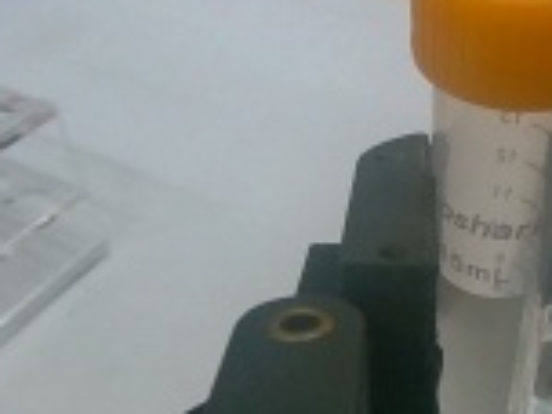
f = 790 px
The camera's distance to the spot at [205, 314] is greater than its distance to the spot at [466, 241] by twenty-two centimetres.
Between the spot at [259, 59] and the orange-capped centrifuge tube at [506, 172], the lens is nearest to the orange-capped centrifuge tube at [506, 172].
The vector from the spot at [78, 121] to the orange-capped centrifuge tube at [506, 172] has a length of thirty-six centimetres.
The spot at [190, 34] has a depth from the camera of forty-seven centimetres.
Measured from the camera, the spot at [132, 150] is thirty-nine centimetres away.
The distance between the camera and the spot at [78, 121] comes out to forty-one centimetres.
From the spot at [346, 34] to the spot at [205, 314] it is twenty-one centimetres.
